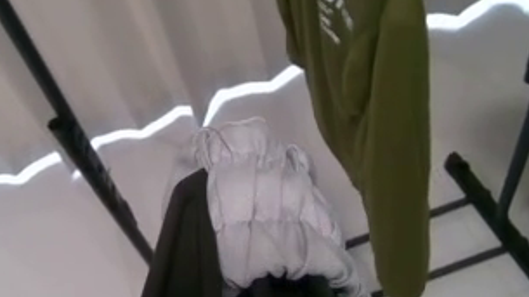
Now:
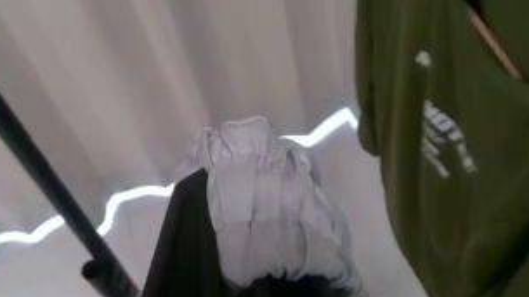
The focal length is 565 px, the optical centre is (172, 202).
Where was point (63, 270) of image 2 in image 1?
[47, 206]
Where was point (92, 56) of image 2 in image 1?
[70, 0]
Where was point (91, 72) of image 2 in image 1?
[69, 15]
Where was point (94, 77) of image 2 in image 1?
[72, 21]
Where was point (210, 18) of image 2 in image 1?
out of view
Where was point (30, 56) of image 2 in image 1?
out of view
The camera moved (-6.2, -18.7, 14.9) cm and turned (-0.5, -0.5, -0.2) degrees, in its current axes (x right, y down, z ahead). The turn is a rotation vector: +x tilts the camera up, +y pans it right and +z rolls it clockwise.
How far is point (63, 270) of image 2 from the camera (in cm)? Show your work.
Match in image 1: (47, 206)
Lens distortion: small
With the camera's turn undone = (47, 206) rotated by (0.5, 0.5, 0.2) degrees = (52, 201)
Parallax in y = 201 - 270 = -69 px
Pixels from centre = 201 - 202 = -1 px
Depth = (focal length × move down - pixels from centre × move ahead) / parallax = (565 × (-18.7) - (-1) × 14.9) / (-69) = (-10565.5 - (-14.9)) / (-69) = -10550.6 / (-69) = 152.9 cm
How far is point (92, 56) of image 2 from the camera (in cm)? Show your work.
Match in image 1: (70, 0)
Lens distortion: small
With the camera's turn undone = (70, 0) rotated by (0.5, 0.5, 0.2) degrees = (75, -6)
Parallax in y = -6 - 56 = -62 px
Pixels from centre = -6 - 202 = -208 px
Depth = (focal length × move down - pixels from centre × move ahead) / parallax = (565 × (-18.7) - (-208) × 14.9) / (-62) = (-10565.5 - (-3099.2)) / (-62) = -7466.3 / (-62) = 120.4 cm
